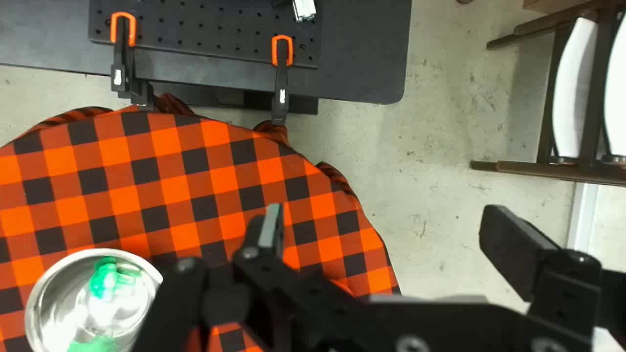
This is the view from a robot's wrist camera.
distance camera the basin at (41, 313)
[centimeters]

51.0 cm.

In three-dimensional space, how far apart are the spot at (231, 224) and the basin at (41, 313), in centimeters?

28.9 cm.

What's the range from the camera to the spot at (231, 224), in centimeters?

61.9 cm.

